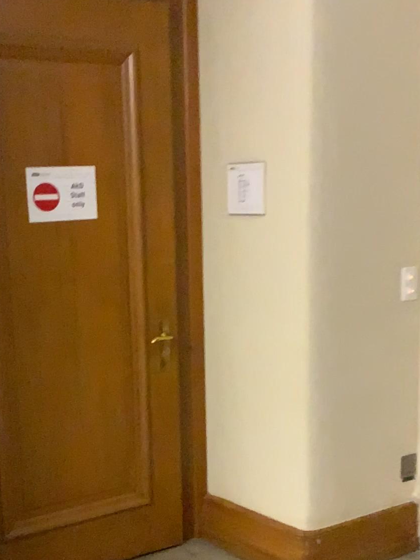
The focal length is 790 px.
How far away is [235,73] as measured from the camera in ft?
10.9

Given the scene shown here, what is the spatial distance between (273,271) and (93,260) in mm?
738

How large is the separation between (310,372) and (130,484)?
95 centimetres

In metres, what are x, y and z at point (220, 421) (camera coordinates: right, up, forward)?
(0.05, -0.64, 3.60)

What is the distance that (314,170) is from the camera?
10.4 feet

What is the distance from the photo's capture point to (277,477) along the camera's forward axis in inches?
132

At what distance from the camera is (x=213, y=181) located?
11.4 feet

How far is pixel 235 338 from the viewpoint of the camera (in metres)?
3.49

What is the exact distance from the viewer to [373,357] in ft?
11.2

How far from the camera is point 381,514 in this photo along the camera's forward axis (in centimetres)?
350

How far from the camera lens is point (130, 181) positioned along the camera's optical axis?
334 centimetres

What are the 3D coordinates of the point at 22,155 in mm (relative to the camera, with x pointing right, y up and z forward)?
(-724, 480, 3049)

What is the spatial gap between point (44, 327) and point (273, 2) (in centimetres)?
155

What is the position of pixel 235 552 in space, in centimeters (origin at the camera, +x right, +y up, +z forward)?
(12, -123, 353)

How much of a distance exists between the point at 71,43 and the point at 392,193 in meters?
1.44

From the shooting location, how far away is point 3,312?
3.05 metres
